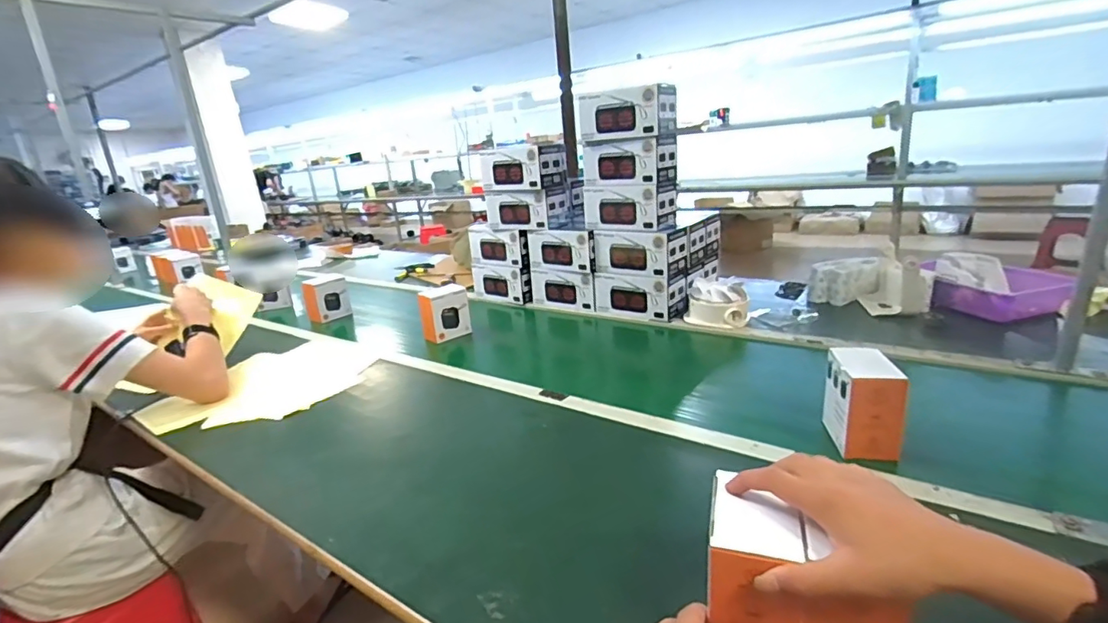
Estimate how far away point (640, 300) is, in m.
1.207
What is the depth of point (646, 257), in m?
1.174
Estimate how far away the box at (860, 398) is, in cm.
68.2
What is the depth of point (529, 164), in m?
1.291
